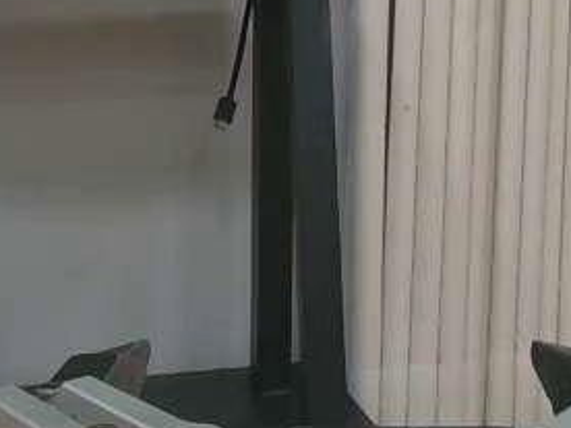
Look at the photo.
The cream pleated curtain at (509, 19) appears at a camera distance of 91.3 cm.
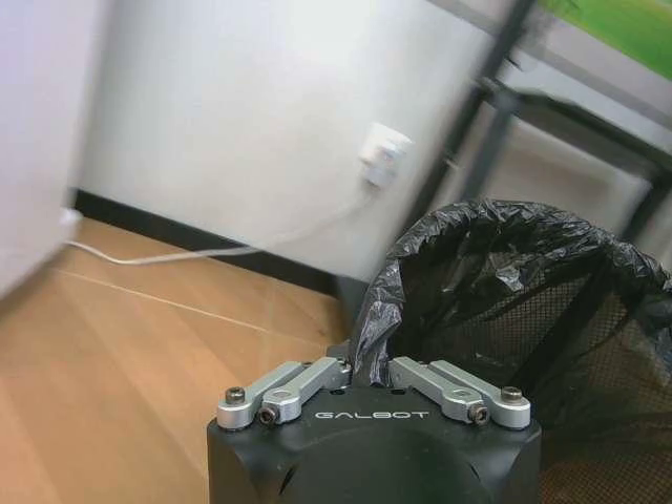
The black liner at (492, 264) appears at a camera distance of 25.4 cm.
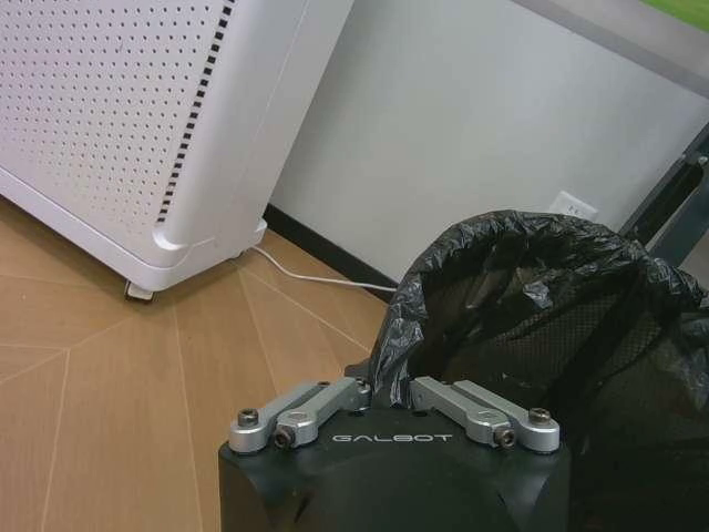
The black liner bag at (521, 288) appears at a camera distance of 25.8 cm.
